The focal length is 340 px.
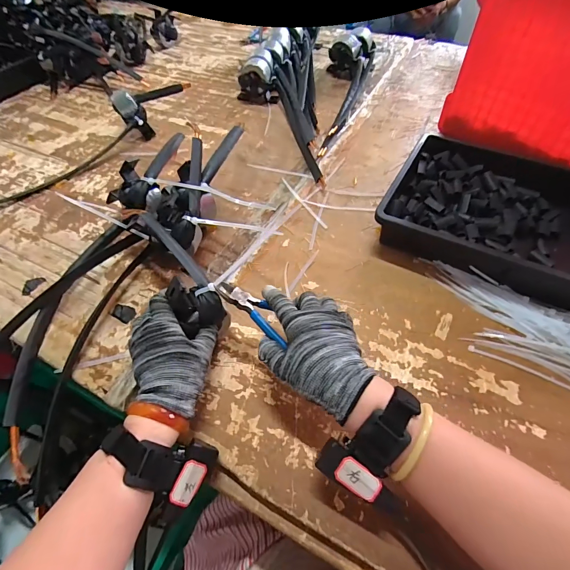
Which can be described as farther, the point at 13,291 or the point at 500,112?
the point at 500,112

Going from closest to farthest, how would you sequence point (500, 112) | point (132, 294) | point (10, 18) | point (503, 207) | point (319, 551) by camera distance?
point (319, 551) < point (132, 294) < point (503, 207) < point (500, 112) < point (10, 18)

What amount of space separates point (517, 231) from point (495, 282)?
108 millimetres

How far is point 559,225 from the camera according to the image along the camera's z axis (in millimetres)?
505

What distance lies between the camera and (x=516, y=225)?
0.50 metres

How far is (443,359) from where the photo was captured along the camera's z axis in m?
0.41

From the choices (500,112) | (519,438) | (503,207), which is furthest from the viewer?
(500,112)

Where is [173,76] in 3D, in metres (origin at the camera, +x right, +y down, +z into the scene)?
(-0.294, -0.552, 0.889)

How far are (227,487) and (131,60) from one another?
1086mm

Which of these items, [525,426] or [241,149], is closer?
[525,426]

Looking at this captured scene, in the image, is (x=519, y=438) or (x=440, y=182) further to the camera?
(x=440, y=182)

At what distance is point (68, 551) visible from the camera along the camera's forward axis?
0.24m

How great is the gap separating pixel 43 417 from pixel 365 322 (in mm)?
851

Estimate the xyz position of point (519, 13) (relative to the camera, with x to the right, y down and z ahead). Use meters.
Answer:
(0.337, -0.390, 0.483)

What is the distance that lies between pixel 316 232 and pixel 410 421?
1.073ft

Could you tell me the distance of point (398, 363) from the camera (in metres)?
0.41

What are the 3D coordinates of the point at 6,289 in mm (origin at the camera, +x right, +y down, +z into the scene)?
(-396, 6, 478)

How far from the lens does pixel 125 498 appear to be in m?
0.28

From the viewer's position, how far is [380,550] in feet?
0.99

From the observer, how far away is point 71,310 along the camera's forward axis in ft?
1.49

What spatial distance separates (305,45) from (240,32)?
32.7cm

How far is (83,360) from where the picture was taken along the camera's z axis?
1.334 feet

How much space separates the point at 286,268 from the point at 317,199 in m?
0.16
